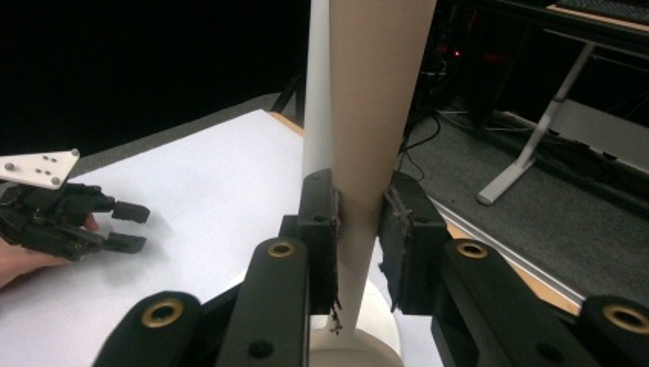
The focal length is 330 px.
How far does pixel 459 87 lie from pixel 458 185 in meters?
0.785

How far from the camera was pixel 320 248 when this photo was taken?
7.7 cm

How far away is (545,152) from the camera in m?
1.679

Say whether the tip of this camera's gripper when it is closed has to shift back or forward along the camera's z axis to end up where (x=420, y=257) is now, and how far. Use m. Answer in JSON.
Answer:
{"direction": "back", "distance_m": 0.035}

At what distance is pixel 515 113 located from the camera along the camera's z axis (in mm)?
1845

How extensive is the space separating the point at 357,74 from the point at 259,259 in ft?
0.140

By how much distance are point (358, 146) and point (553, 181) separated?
5.955ft

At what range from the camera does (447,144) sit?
1.720 meters

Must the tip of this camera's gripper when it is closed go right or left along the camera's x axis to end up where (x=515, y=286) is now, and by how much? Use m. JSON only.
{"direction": "right", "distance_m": 0.026}

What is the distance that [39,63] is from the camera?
45.18 inches

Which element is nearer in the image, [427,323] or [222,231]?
[427,323]

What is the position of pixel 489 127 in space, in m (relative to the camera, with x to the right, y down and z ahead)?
(0.910, -0.306, 1.828)

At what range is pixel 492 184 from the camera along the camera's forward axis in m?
1.443

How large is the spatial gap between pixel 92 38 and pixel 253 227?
3.946 ft

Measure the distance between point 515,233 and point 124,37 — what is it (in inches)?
66.58

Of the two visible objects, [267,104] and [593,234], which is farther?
[267,104]

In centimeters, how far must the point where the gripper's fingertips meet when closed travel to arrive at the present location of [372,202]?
2.2

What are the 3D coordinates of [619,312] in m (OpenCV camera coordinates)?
(0.051, 0.022, 0.057)

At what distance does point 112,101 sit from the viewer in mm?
1353

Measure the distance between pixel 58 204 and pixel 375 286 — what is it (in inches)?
14.51

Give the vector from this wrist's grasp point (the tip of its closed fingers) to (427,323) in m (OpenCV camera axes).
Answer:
(0.111, 0.155, 0.269)

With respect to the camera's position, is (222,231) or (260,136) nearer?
(222,231)

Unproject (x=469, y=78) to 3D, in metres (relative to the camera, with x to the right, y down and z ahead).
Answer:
(0.809, -0.582, 1.846)

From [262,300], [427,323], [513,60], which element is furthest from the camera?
[513,60]

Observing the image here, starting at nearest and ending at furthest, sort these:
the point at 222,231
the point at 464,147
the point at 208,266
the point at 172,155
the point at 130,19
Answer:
the point at 208,266 < the point at 222,231 < the point at 172,155 < the point at 130,19 < the point at 464,147

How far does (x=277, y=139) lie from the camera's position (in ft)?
2.061

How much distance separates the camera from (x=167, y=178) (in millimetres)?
530
